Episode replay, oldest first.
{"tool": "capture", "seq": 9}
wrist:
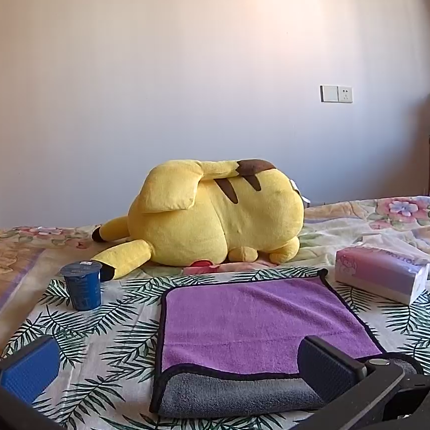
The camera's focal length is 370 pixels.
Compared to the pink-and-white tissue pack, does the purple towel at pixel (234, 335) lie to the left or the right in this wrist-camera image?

Left.

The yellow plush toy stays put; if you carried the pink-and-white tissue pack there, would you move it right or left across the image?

Left.

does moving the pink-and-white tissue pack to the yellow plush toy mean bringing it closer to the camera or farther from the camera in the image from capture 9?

Farther.

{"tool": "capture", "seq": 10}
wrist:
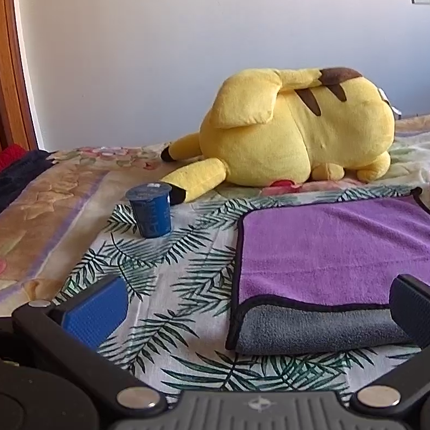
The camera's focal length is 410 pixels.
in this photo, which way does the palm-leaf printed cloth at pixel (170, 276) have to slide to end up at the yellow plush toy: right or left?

Right.

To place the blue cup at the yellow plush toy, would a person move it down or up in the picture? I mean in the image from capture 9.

Up.

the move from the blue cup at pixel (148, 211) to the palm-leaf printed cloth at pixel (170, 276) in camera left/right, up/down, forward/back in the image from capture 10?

1.8 inches to the right, 2.8 inches down, 3.0 inches back.

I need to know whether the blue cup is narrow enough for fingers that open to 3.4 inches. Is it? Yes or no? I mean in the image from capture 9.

Yes.

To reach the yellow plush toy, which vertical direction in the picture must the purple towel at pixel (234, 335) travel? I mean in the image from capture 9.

Up.

